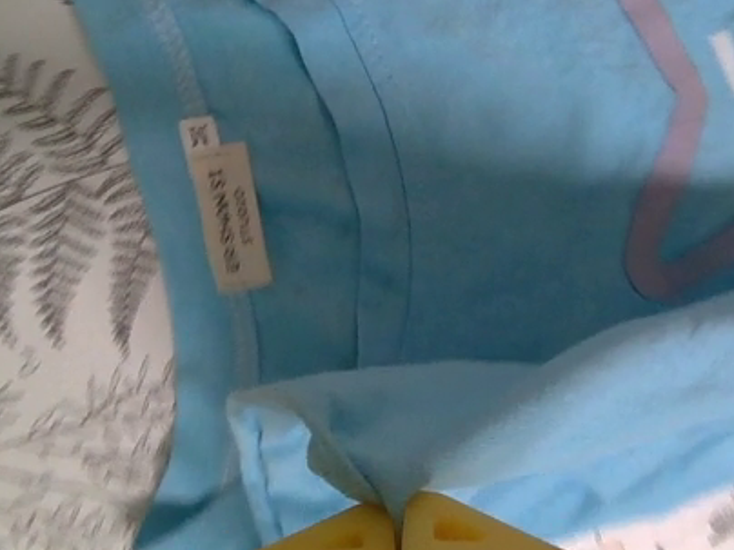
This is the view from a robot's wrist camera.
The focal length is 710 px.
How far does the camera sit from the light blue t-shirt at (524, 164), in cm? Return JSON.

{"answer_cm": 22}

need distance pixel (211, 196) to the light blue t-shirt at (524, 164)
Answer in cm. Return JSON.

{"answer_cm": 10}

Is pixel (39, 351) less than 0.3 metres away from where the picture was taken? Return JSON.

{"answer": true}

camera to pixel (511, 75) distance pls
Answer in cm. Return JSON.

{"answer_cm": 22}

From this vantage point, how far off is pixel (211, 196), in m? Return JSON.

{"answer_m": 0.21}

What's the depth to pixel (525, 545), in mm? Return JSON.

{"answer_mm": 76}

